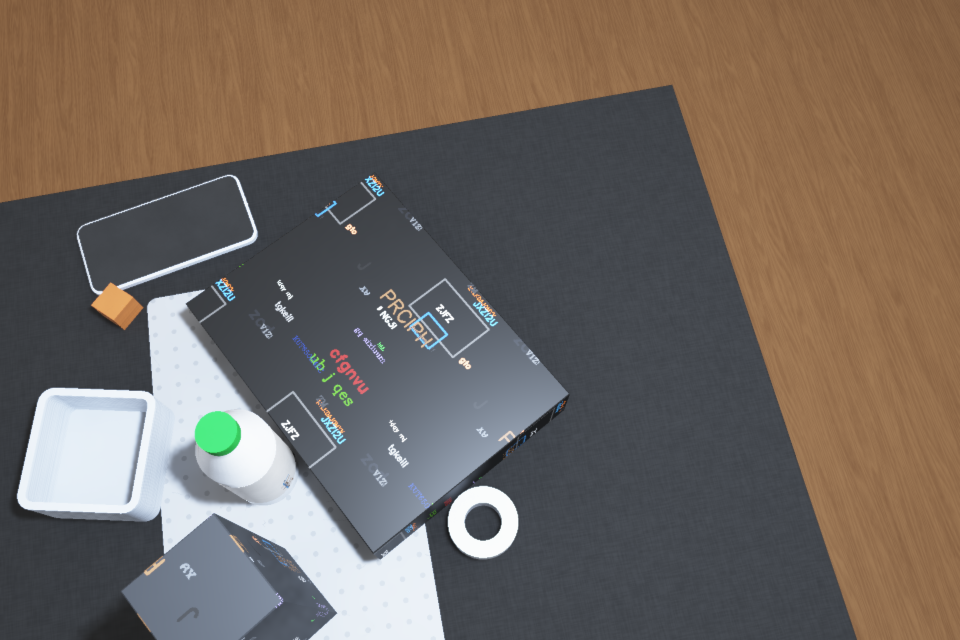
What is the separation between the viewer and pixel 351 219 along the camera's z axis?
31.26 inches

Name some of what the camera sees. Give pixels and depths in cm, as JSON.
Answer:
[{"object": "bin", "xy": [97, 455], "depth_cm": 77.2}, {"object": "phone", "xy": [166, 234], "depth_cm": 84.2}]

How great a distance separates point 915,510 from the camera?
1.672 metres

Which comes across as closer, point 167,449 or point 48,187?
point 167,449

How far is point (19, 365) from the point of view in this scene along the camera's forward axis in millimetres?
805

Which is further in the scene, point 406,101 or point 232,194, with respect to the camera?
point 406,101

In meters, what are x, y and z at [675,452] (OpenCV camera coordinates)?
(0.173, 0.117, 0.779)

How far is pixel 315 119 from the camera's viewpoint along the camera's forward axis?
196.7 centimetres

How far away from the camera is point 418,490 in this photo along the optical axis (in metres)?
0.710

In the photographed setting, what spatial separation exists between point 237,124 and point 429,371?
1.400 metres

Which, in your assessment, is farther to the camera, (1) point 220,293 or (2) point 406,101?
(2) point 406,101

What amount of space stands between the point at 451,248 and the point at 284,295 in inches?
6.70

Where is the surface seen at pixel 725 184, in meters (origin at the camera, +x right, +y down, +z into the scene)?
(0.534, -0.295, 1.913)

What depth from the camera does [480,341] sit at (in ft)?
2.474

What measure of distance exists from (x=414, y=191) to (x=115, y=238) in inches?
11.38

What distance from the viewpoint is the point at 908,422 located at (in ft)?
5.679

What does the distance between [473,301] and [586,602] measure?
27.1cm

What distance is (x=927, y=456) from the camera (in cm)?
170.8
